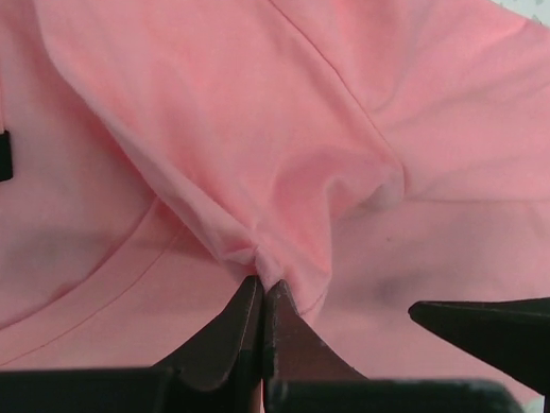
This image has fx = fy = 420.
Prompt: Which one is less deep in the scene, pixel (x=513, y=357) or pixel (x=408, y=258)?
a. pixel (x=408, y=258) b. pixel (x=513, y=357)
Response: b

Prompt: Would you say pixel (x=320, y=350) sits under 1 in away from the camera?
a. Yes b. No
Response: b

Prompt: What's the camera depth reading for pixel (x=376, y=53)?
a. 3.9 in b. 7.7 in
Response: b

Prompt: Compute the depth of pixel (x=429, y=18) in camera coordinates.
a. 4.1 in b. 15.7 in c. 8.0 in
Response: c

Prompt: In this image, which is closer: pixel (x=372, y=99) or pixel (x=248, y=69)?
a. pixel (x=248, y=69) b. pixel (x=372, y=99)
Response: a

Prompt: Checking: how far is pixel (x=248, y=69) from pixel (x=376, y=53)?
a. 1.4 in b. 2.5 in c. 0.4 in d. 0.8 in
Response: b

